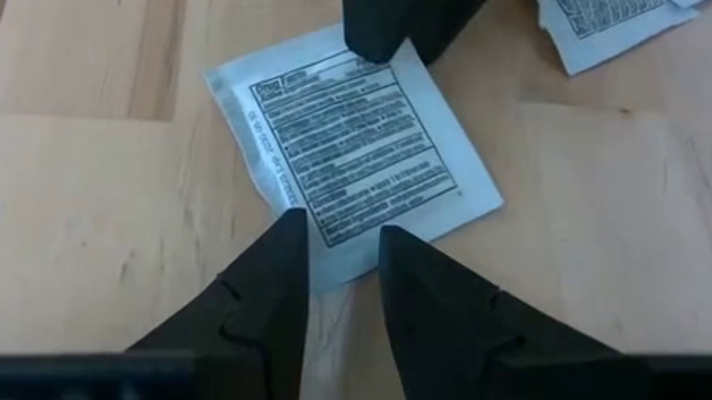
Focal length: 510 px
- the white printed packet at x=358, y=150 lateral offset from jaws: right: 0.5 cm
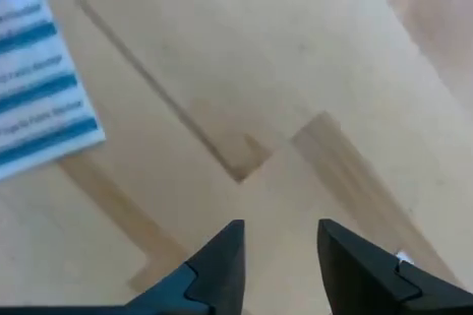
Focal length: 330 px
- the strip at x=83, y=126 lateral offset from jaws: left: 7.2 cm
